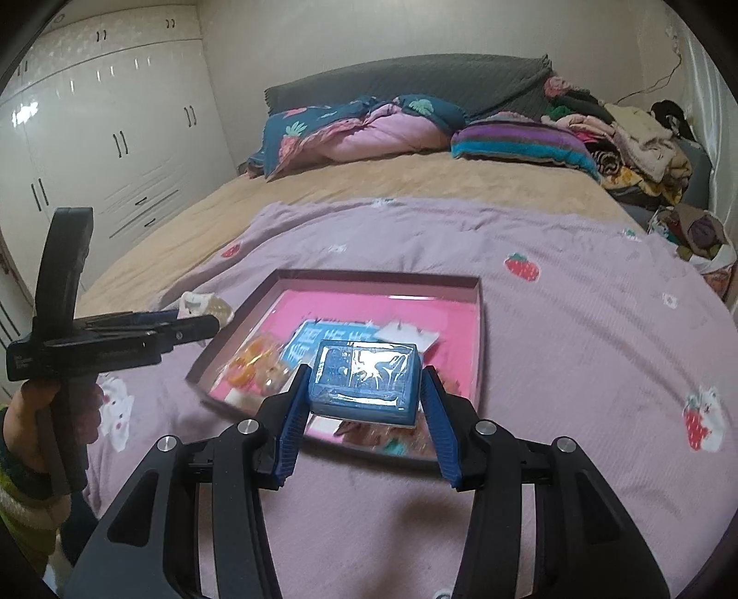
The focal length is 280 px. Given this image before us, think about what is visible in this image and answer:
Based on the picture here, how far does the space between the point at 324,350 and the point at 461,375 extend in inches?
7.70

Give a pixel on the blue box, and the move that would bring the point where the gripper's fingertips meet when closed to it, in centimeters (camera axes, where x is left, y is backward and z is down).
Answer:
(365, 383), offset (0.2, 2.6, -0.6)

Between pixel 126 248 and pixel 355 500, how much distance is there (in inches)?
93.19

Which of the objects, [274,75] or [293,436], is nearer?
[293,436]

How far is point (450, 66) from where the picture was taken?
51.83 inches

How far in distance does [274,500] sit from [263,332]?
0.229 meters

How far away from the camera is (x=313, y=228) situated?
0.581m

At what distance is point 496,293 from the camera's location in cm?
34.3

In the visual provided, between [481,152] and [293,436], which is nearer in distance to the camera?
[293,436]

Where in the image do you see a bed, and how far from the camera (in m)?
[369, 184], 0.838 m

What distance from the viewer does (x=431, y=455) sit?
0.641 ft

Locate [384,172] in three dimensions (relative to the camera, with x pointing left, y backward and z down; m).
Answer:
(-0.063, -0.928, -0.462)

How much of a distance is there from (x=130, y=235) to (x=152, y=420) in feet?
7.043

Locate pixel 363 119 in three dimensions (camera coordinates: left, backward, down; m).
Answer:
(0.013, -1.119, -0.856)

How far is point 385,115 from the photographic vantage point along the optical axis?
3.649 ft

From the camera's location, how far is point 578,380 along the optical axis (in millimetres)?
219

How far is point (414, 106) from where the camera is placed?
1.017 m

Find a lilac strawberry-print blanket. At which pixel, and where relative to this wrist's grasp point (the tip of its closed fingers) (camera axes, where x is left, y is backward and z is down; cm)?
[577, 332], offset (-24.5, -13.3, -0.2)

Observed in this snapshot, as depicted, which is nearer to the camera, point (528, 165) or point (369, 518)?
point (369, 518)

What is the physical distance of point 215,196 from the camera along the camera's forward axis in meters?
1.295
